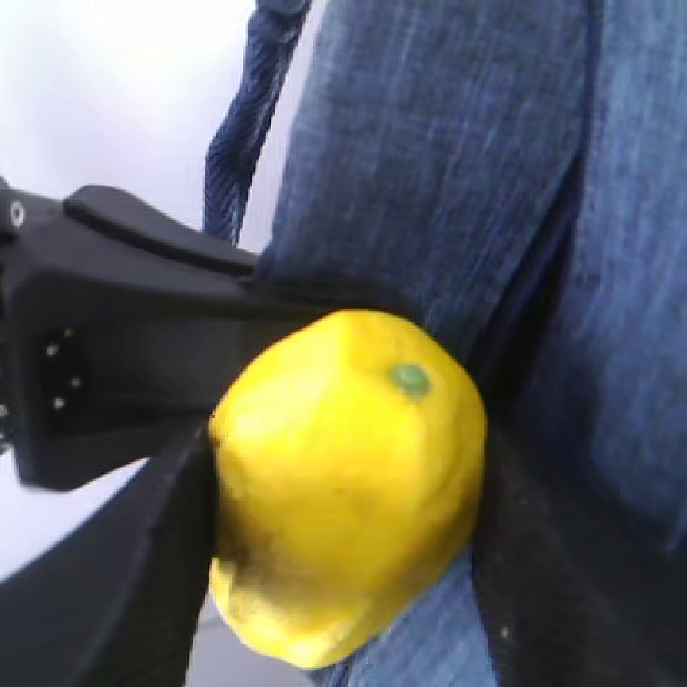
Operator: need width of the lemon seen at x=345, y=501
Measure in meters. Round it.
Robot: 0.04 meters
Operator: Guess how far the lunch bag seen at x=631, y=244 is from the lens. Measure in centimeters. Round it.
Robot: 10 centimeters
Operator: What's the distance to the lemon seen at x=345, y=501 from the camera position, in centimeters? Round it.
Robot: 10 centimeters
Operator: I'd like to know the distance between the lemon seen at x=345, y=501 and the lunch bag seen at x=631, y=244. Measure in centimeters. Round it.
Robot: 6 centimeters
